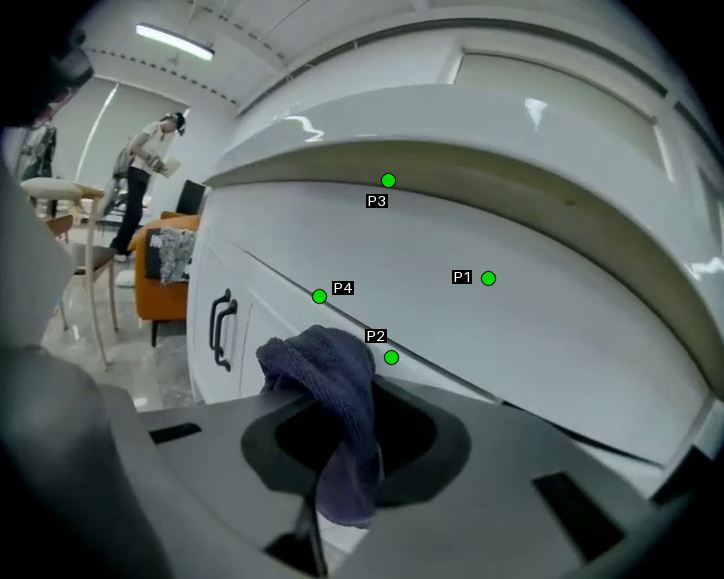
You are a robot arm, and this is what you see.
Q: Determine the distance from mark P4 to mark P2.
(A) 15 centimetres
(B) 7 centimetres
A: (B)
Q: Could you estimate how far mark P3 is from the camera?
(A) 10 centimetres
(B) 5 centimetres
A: (A)
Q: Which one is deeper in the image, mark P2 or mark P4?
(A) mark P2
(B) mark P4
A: (B)
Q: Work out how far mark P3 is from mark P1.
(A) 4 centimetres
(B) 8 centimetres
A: (B)
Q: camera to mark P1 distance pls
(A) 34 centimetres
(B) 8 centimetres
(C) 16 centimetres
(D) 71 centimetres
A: (B)
